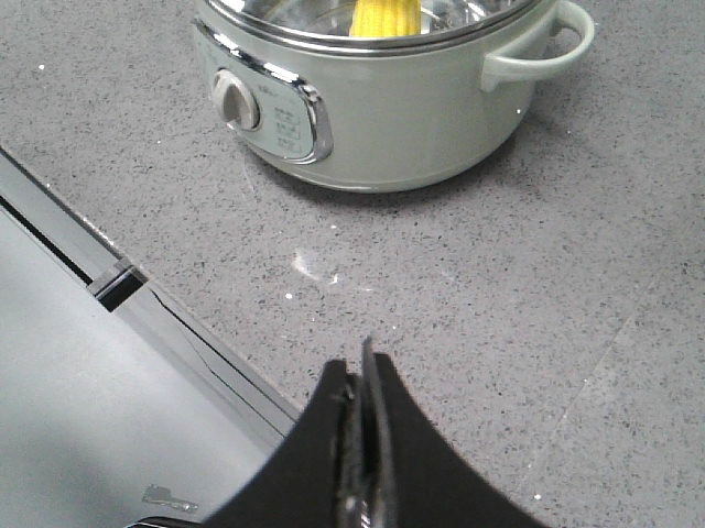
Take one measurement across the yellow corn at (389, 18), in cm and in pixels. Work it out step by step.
Real size ≈ 4.6 cm
Edge pixels: (354, 18), (420, 18)
Size in pixels = 420 - 354 = 66 px
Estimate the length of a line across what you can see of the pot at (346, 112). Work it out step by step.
Real size ≈ 21.1 cm
Edge pixels: (210, 96), (531, 96)
Size in pixels = 531 - 210 = 321 px
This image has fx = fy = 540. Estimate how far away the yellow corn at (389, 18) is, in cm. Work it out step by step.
Distance = focal length × real size / size in pixels = 540 × 4.6 / 66 = 37.6 cm
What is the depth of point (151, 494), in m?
1.027
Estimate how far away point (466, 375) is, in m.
0.329
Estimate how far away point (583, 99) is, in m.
0.452
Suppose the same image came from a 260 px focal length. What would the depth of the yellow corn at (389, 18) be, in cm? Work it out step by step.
Distance = focal length × real size / size in pixels = 260 × 4.6 / 66 = 18.1 cm
